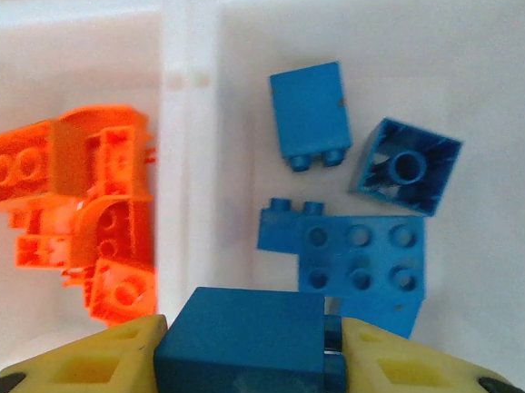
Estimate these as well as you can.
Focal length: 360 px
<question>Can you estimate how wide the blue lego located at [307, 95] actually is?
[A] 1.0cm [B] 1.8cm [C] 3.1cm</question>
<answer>C</answer>
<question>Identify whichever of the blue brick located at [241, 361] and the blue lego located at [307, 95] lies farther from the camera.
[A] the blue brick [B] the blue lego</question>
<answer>B</answer>
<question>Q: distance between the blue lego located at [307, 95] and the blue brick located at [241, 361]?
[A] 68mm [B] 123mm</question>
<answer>B</answer>
